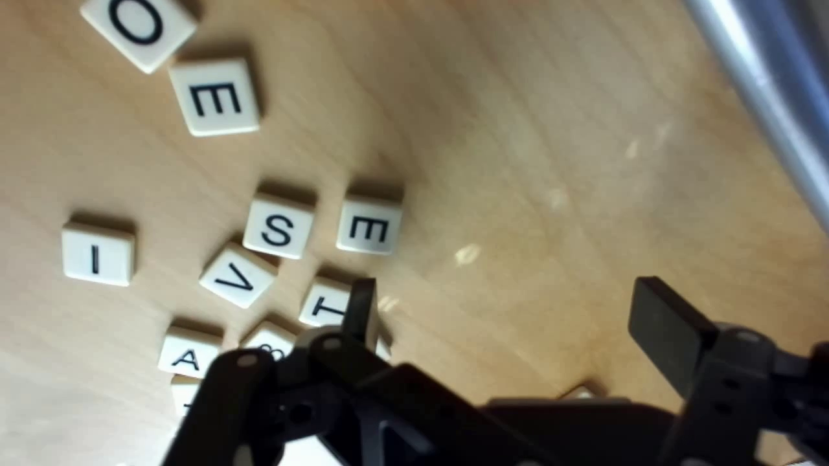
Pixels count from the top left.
Prompt: To slide the metal bar toward the centre of the photo, which side of it should I push, left or right?
Response: Right

Prompt: After rotating the image 180 degrees, does the metal bar appear to the left of the letter tiles at (278, 227)?
Response: Yes

Prompt: If you stood in front of the camera looking at it, would the letter tiles at (278, 227) be on your right?
Response: Yes

